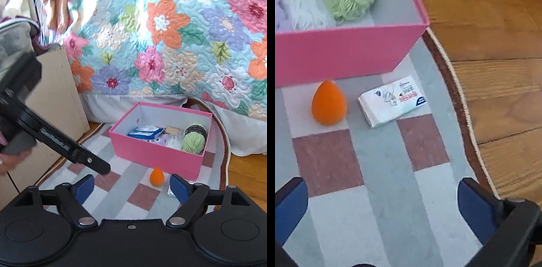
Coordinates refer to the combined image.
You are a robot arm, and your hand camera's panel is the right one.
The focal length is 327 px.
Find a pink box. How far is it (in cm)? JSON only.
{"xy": [290, 57], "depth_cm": 32.6}
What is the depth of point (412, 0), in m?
0.37
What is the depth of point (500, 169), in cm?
45.3
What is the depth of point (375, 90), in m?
0.40
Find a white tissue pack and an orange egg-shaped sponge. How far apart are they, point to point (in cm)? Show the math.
White tissue pack: at (392, 100), depth ≈ 40.3 cm
Orange egg-shaped sponge: at (329, 103), depth ≈ 35.5 cm
Gap in the image plane ≈ 7.1 cm
Depth gap = 40.3 − 35.5 = 4.8 cm
Total distance = √(gap in the image plane² + depth gap²) = √(7.1² + 4.8²) = 8.6 cm
